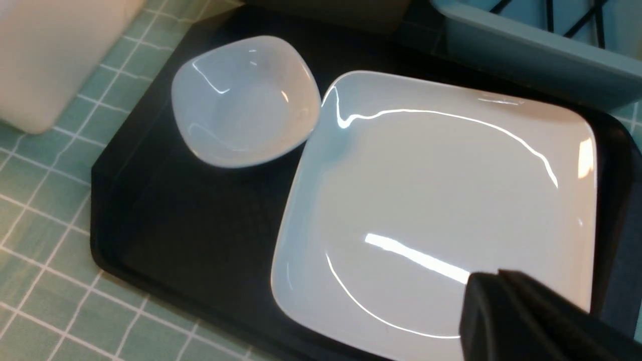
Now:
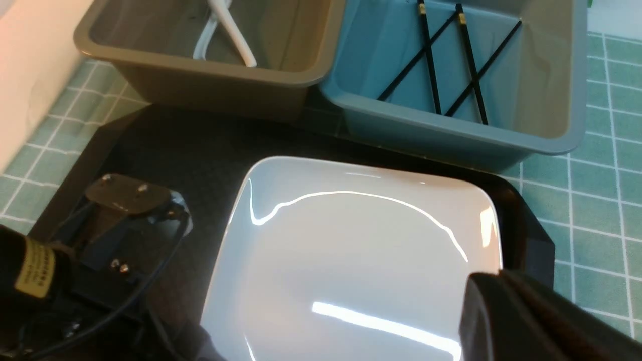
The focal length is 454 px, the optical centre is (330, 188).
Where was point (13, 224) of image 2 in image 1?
[109, 113]
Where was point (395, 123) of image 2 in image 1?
[503, 39]
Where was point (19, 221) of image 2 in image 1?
[115, 111]
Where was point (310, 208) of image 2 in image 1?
[395, 126]
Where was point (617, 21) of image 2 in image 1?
out of view
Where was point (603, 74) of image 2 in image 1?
out of view
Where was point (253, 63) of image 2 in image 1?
out of view
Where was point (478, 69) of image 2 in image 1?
out of view
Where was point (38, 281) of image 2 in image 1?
moved
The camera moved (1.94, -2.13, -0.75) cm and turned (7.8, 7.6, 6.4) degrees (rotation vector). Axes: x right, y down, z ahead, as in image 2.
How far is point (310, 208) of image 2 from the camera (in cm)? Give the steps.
In image 1: (395, 126)
Lens distortion: small
Without the rotation = (395, 126) rotated by (-7.8, -7.6, -6.4) degrees = (330, 185)
Parallax in y = 185 − 208 = -23 px
Pixels from centre = 185 − 188 = -3 px
Depth = (focal length × move down − pixels from centre × move ahead) ÷ parallax = (454 × (-2.13) − (-3) × (-0.75)) ÷ (-23) = (-967.02 − 2.25) ÷ (-23) = -969.27 ÷ (-23) = 42.1 cm
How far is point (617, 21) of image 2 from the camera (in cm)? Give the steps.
In image 1: out of view, so can't triangulate
Depth ≈ 58.1 cm
